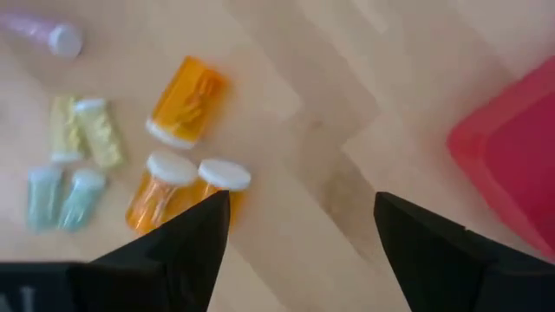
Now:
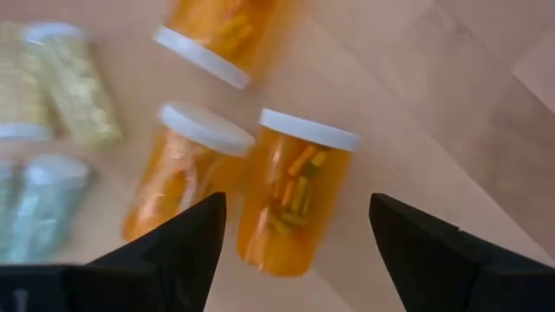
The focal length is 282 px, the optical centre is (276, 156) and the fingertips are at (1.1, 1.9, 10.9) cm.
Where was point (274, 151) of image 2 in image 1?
[205, 186]
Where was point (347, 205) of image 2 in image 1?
[250, 215]
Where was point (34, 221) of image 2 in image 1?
[74, 205]
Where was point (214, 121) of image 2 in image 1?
[175, 165]
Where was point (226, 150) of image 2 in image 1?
[179, 184]
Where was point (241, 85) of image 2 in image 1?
[189, 147]
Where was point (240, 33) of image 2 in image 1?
[193, 114]
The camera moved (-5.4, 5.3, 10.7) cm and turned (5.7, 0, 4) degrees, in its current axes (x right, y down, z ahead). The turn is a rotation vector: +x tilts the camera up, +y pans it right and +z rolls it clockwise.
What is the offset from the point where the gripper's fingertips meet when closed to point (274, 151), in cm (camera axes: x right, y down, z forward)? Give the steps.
Same point in image 1: (205, 186)
Lens distortion: small
Without the rotation = (205, 186) rotated by (-5.7, 0, -4) degrees = (207, 220)
Disparity in y = 220 - 151 = 69 px
Pixels from centre = 220 - 156 = 64 px
Depth = (focal length · move down - pixels from centre · move ahead) / disparity = (282 · 5.3 - 64 · 10.7) / 69 = (1494.6 - 684.8) / 69 = 809.8 / 69 = 11.7 cm
Right of the camera = (x - centre x) · depth / focal length = (274 - 276) · 11.7 / 282 = -0.1 cm
Down from the camera = (y - centre y) · depth / focal length = (151 - 156) · 11.7 / 282 = -0.2 cm
From the fingertips = (right, down, depth) - fingertips = (-0.1, -0.2, 11.7) - (1.1, 1.9, 10.9) = (-1.2, -2.1, 0.8) cm
Is that point where the fingertips would close? maybe
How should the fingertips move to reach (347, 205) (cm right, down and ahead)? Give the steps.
Same point in image 1: (250, 215)
Lens distortion: small
Without the rotation = (250, 215) rotated by (-5.7, 0, -4) degrees = (255, 247)
Disparity in x = 255 - 347 = -92 px
Pixels from centre = 255 - 276 = -21 px
Depth = (focal length · move right - pixels from centre · move ahead) / disparity = (282 · (-5.4) - (-21) · 10.7) / (-92) = (-1522.8 - (-224.7)) / (-92) = -1298.1 / (-92) = 14.1 cm
Right of the camera = (x - centre x) · depth / focal length = (347 - 276) · 14.1 / 282 = 3.6 cm
Down from the camera = (y - centre y) · depth / focal length = (205 - 156) · 14.1 / 282 = 2.4 cm
From the fingertips = (right, down, depth) - fingertips = (3.6, 2.4, 14.1) - (1.1, 1.9, 10.9) = (2.5, 0.5, 3.2) cm
Is that point where the fingertips would close? no
